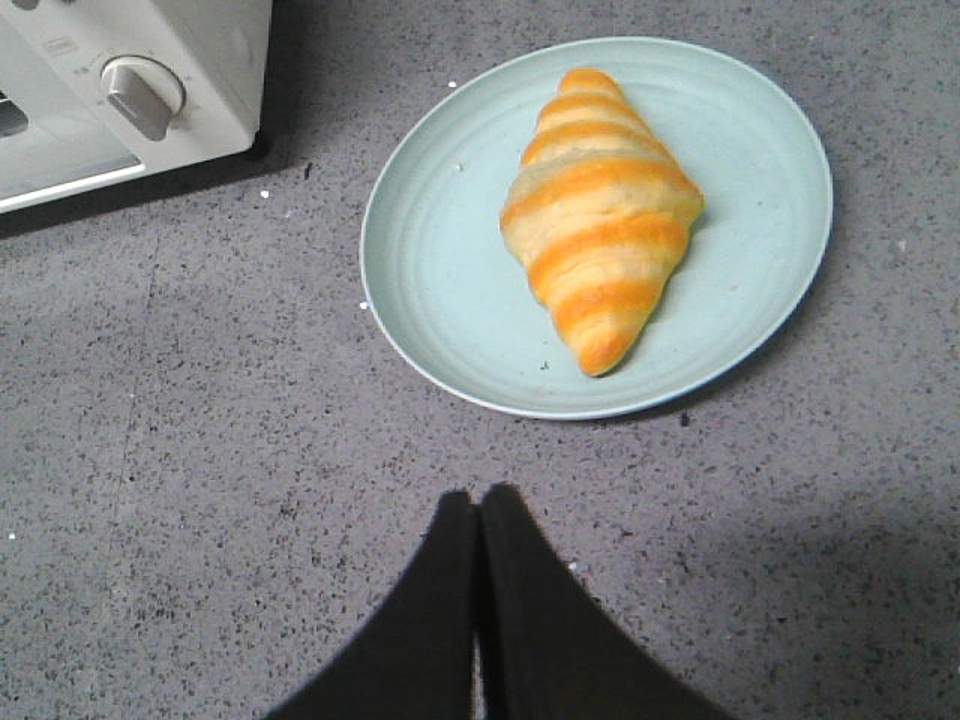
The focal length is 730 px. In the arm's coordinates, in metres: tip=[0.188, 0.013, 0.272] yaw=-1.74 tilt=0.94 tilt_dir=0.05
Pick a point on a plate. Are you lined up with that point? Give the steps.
Plate: at (452, 300)
Going straight down, the gripper lands at: (634, 670)
Offset right in the image ≈ -0.061 m
Offset up in the image ≈ 0.162 m
Image right, in the arm's axes = (cos(yaw), sin(yaw)) = (cos(-1.74), sin(-1.74)) = (-0.168, -0.986)
Image up, in the arm's axes = (-sin(yaw), cos(yaw)) = (0.986, -0.168)
Move = offset right × image right + offset up × image up = -0.061 × (-0.168, -0.986) + 0.162 × (0.986, -0.168) = (0.170, 0.033) m
Goal = tip + move = (0.188, 0.013) + (0.170, 0.033) = (0.358, 0.046) m
Length of the move = √(0.170² + 0.033²) = 0.173 m
Lined up (within 0.02 m)? 0.173 ≥ 0.02, so no
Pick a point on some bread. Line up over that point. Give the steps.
Bread: at (602, 209)
Going straight down, the gripper lands at: (634, 670)
Offset right in the image ≈ 0.016 m, after correcting for the viewing angle (in raw pixels, the point is left of the landing spot)
Offset up in the image ≈ 0.161 m
Image right, in the arm's axes = (cos(yaw), sin(yaw)) = (cos(-1.74), sin(-1.74)) = (-0.168, -0.986)
Image up, in the arm's axes = (-sin(yaw), cos(yaw)) = (0.986, -0.168)
Move = offset right × image right + offset up × image up = 0.016 × (-0.168, -0.986) + 0.161 × (0.986, -0.168) = (0.156, -0.043) m
Goal = tip + move = (0.188, 0.013) + (0.156, -0.043) = (0.344, -0.030) m
Length of the move = √(0.156² + (-0.043)²) = 0.162 m
Already lined up (within 0.02 m)? 0.162 ≥ 0.02, so no
